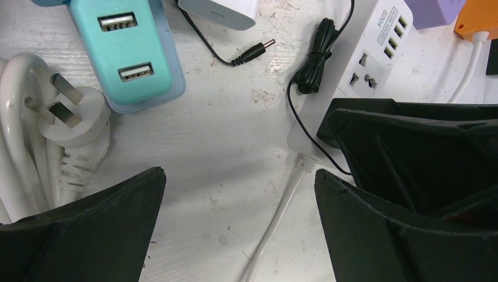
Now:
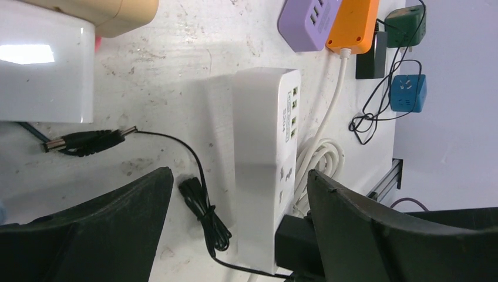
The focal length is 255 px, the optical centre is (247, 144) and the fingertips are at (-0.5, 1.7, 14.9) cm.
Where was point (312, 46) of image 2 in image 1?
[440, 18]
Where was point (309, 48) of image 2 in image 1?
[436, 22]
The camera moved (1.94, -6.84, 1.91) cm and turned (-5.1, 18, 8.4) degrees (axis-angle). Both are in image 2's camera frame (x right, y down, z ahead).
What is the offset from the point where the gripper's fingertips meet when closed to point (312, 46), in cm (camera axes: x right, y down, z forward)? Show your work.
Same point in image 1: (440, 18)
Lens distortion: small
Without the rotation = (440, 18) rotated by (5.1, -18, -8.4) degrees = (323, -9)
Shift in y = -9 - 46 = -55 px
Pixels from centre = -9 - 144 = -153 px
Depth = (focal length * move down - pixels from centre * move ahead) / shift = (255 * (-6.84) - (-153) * 1.91) / (-55) = (-1744.2 - (-292.23)) / (-55) = -1451.97 / (-55) = 26.4 cm
Right of the camera = (x - centre x) * depth / focal length = (312 - 247) * 26.4 / 255 = 6.7 cm
Down from the camera = (y - centre y) * depth / focal length = (46 - 144) * 26.4 / 255 = -10.1 cm
From the fingertips = (right, down, depth) - fingertips = (6.7, -10.1, 26.4) - (-0.5, 1.7, 14.9) = (7.2, -11.8, 11.5) cm
If I closed now, would that point be between the fingertips? no
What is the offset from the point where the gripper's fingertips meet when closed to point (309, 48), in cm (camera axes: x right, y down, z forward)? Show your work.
Same point in image 1: (436, 22)
Lens distortion: small
Without the rotation = (436, 22) rotated by (5.1, -18, -8.4) degrees = (320, -5)
Shift in y = -5 - 48 = -53 px
Pixels from centre = -5 - 144 = -149 px
Depth = (focal length * move down - pixels from centre * move ahead) / shift = (255 * (-6.84) - (-149) * 1.91) / (-53) = (-1744.2 - (-284.59)) / (-53) = -1459.61 / (-53) = 27.5 cm
Right of the camera = (x - centre x) * depth / focal length = (309 - 247) * 27.5 / 255 = 6.7 cm
Down from the camera = (y - centre y) * depth / focal length = (48 - 144) * 27.5 / 255 = -10.4 cm
From the fingertips = (right, down, depth) - fingertips = (6.7, -10.4, 27.5) - (-0.5, 1.7, 14.9) = (7.2, -12.1, 12.6) cm
If I closed now, would that point be between the fingertips? no
